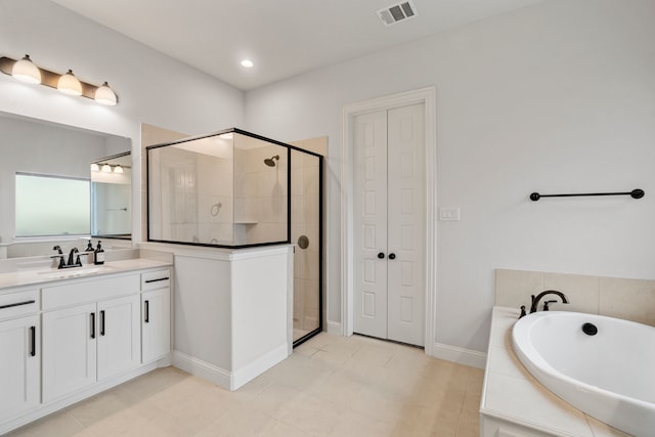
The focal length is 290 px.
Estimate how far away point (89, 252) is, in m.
2.50
